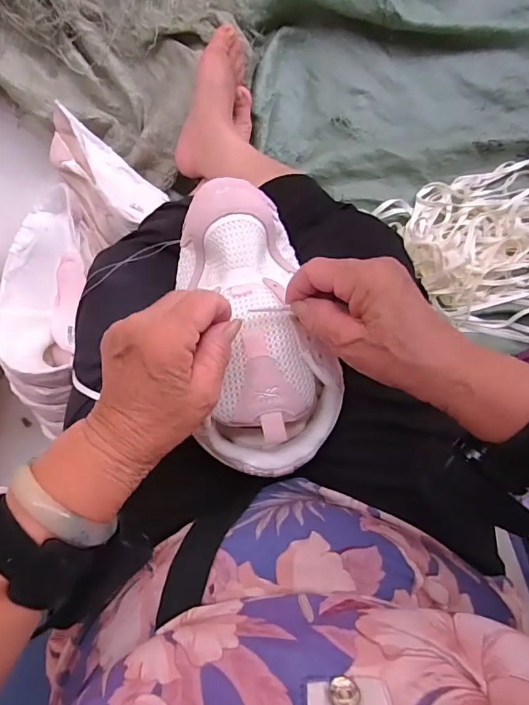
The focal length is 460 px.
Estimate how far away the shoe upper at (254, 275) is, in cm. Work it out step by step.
Edge pixels: (241, 179), (277, 477)
Physical size ≈ 23.0 cm
Size in the image = √((277 - 241)² + (477 - 179)²) = 300 px
Distance = focal length · physical size / size in the image = 460 · 23.0 / 300 = 35.3 cm
